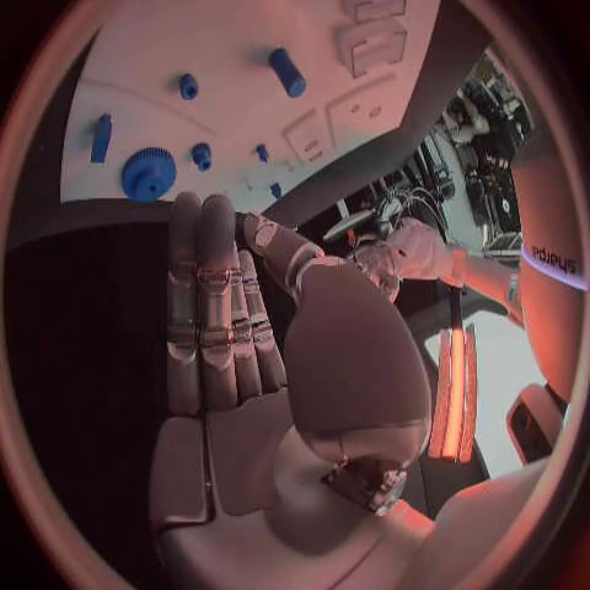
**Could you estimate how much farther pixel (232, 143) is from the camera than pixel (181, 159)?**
26 millimeters

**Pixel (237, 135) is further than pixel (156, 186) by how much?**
30 millimeters

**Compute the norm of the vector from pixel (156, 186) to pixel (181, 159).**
36 millimeters

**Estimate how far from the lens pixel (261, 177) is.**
261 millimeters

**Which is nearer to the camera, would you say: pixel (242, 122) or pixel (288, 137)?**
Pixel (242, 122)

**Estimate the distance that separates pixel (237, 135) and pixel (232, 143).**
10 millimeters

